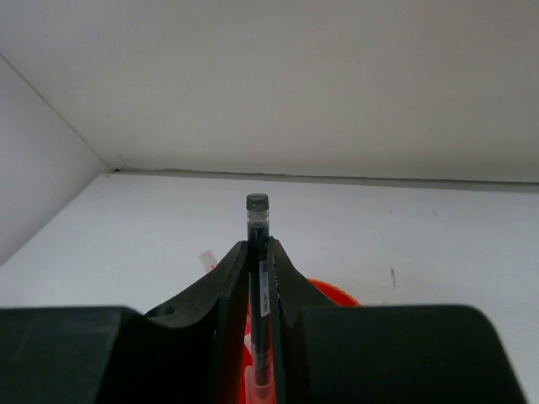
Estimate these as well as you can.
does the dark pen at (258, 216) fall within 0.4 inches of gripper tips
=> Nope
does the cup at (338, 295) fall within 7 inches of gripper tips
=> Yep
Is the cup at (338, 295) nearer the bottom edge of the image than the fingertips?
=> Yep
